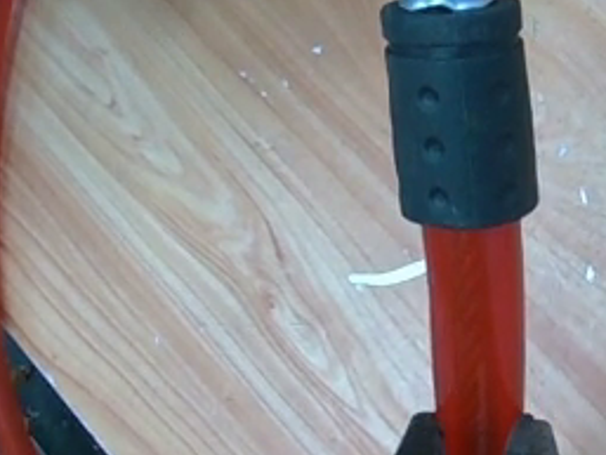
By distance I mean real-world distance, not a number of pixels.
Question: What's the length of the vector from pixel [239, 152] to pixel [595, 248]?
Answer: I'd say 11.7 cm.

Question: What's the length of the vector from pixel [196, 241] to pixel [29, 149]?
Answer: I'd say 7.4 cm.

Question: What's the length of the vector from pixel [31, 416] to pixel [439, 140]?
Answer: I'd say 27.7 cm.

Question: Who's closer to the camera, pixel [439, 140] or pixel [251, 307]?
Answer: Pixel [439, 140], it seems.

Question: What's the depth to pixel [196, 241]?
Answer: It's about 32.8 cm away.

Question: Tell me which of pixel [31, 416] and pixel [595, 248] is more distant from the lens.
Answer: Pixel [31, 416], by depth.

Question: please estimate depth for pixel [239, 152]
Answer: The camera is 32.5 cm from pixel [239, 152].

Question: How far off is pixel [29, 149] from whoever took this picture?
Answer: Somewhere near 36.7 cm.

